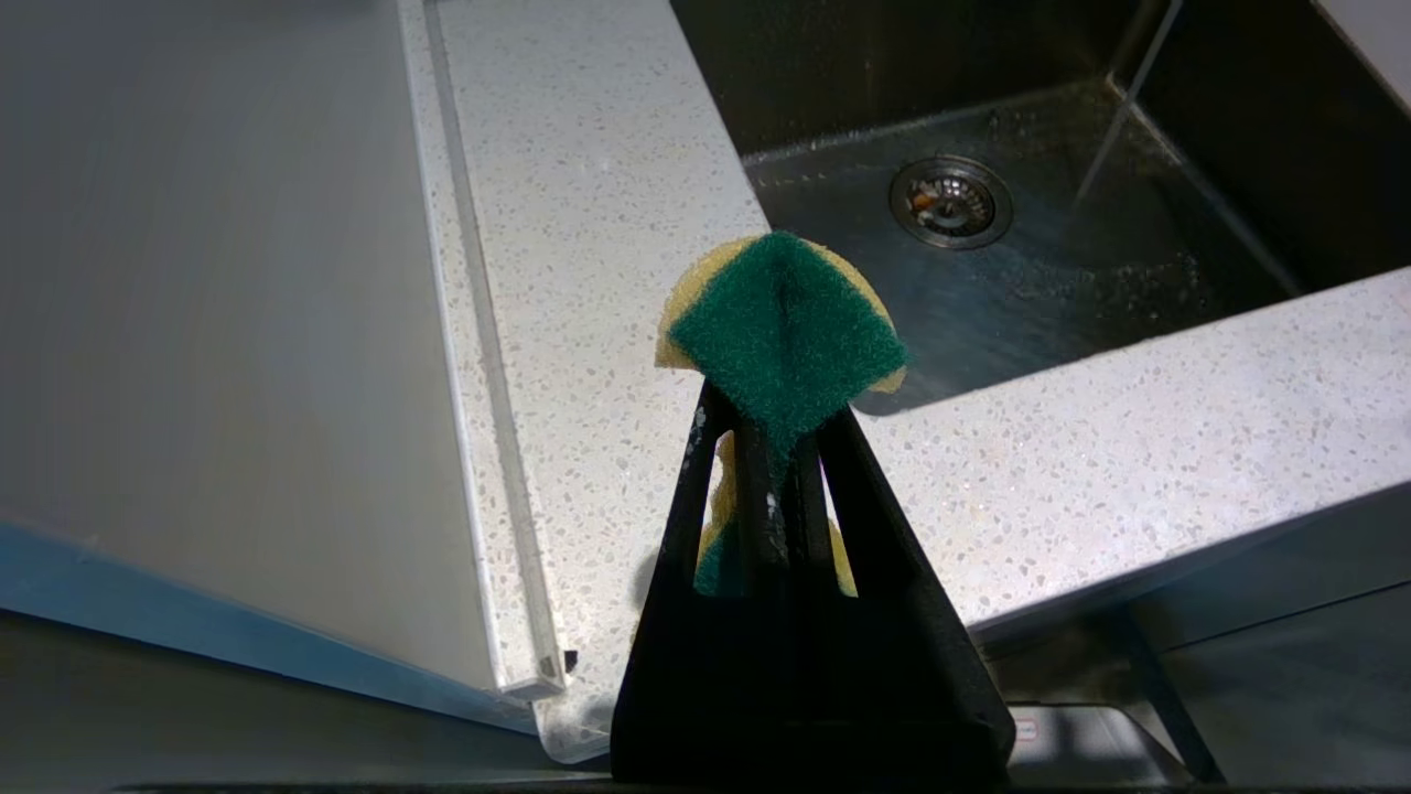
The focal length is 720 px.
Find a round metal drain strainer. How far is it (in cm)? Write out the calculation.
Location: (952, 207)
Edge pixels: (891, 202), (1011, 202)
Apparent span = 1011 - 891 = 120 px
Actual span ≈ 11.8 cm
Depth = focal length * actual span / apparent span = 720 * 11.8 / 120 = 70.8 cm
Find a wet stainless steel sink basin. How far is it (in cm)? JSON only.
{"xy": [1237, 213], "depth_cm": 68.0}
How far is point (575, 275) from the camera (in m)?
0.380
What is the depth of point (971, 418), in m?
0.336
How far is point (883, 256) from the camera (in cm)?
66.9
